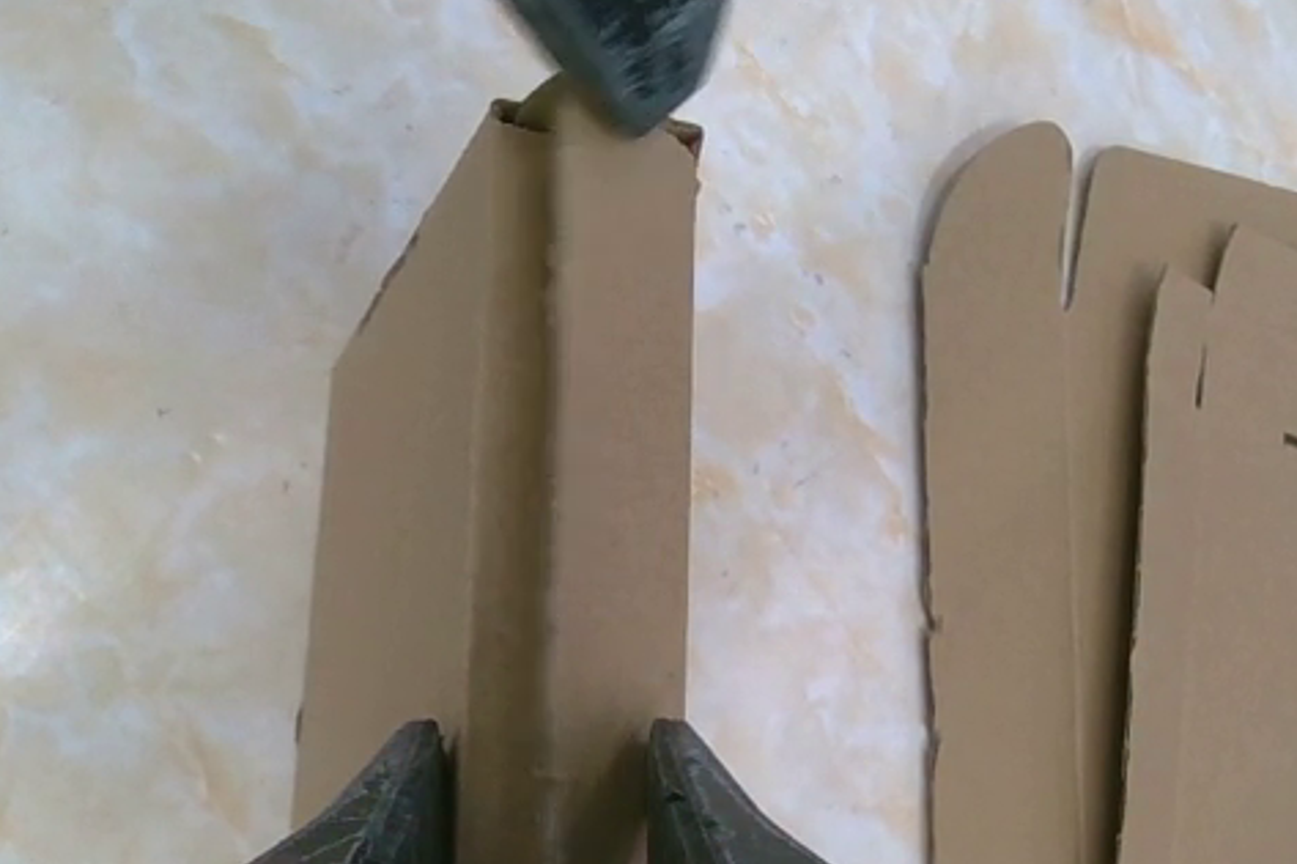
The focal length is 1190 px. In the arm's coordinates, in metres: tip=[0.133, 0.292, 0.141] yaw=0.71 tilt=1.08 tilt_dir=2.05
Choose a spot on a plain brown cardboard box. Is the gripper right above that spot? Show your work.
Plain brown cardboard box: at (503, 585)
Where the gripper would land: (547, 744)
Gap right in the image ≈ -0.007 m
Gap up in the image ≈ 0.019 m
Image right, in the arm's axes = (cos(yaw), sin(yaw)) = (cos(0.71), sin(0.71)) = (0.758, 0.652)
Image up, in the arm's axes = (-sin(yaw), cos(yaw)) = (-0.652, 0.758)
Move = gap right × image right + gap up × image up = -0.007 × (0.758, 0.652) + 0.019 × (-0.652, 0.758) = (-0.018, 0.010) m
Target = tip + move = (0.133, 0.292) + (-0.018, 0.010) = (0.115, 0.302) m
Length of the move = √((-0.018)² + 0.010²) = 0.021 m
Lined up (within 0.02 m)? 0.021 ≥ 0.02, so no
